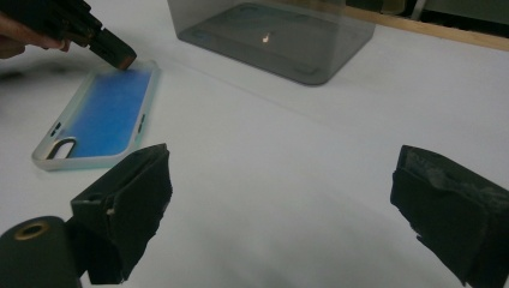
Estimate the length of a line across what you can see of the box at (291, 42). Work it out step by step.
Real size ≈ 21.8 cm
Endpoints: (189, 42), (365, 42)
Size in pixels = 365 - 189 = 176 px
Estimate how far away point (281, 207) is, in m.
0.174
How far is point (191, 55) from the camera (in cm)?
31.9
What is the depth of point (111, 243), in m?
0.061
